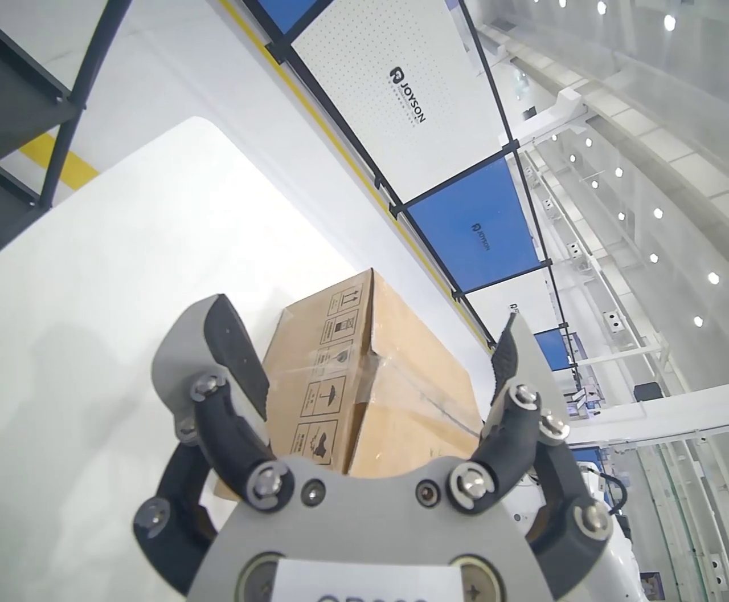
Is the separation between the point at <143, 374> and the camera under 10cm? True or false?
false

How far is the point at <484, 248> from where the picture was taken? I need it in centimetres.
approx. 291cm

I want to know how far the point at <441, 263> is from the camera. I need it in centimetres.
approx. 315cm

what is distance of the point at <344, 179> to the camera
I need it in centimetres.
approx. 206cm

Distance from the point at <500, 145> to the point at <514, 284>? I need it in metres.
approx. 1.69m

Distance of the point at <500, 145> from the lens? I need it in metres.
approx. 2.11m

